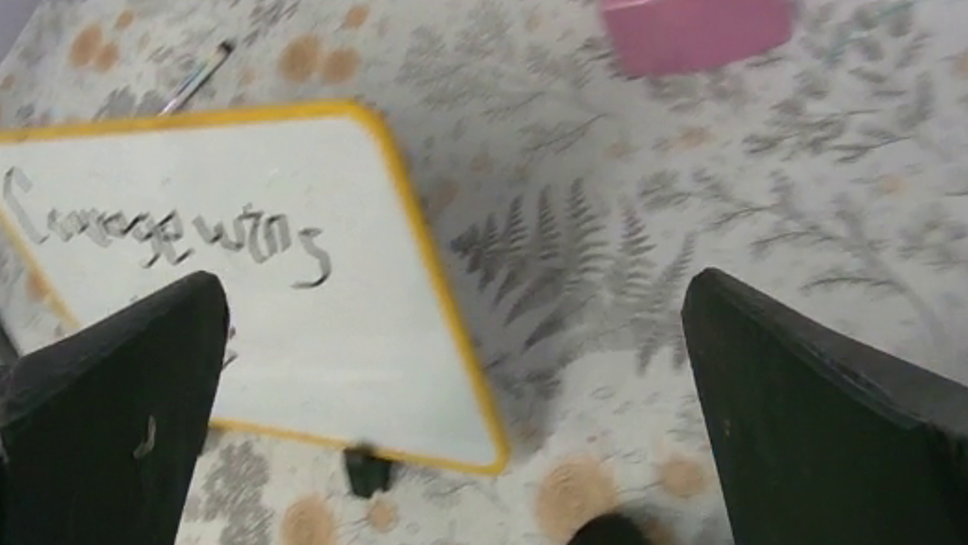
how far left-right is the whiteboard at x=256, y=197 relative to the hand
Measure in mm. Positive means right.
-89
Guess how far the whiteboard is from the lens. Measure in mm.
360
